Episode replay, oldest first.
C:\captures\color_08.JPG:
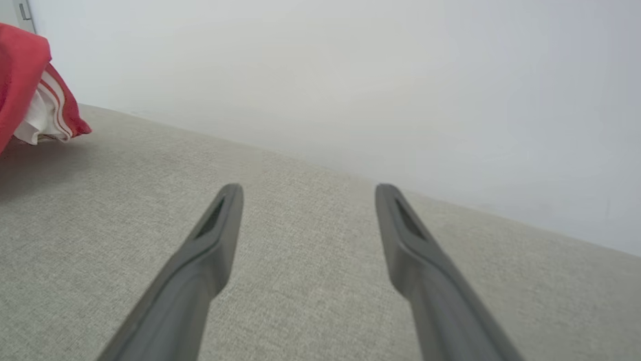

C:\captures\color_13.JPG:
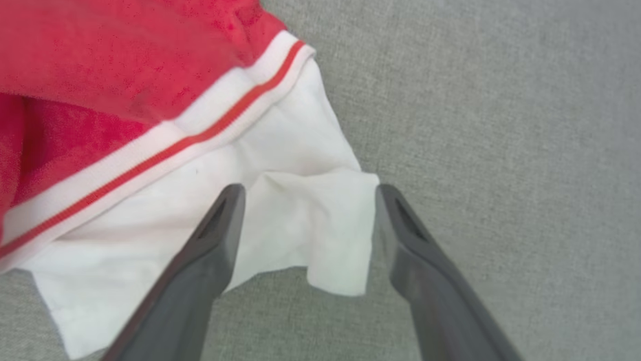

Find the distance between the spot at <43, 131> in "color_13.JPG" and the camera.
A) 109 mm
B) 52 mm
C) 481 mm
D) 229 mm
A
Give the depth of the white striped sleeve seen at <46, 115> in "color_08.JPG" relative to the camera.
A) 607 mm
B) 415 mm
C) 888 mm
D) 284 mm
D
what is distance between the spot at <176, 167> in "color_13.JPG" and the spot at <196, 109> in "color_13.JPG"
22 mm
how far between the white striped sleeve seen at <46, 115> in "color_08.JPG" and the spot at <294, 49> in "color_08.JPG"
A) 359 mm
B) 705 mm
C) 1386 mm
A
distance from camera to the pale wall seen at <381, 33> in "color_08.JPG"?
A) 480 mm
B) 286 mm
A
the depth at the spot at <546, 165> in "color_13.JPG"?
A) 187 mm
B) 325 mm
A
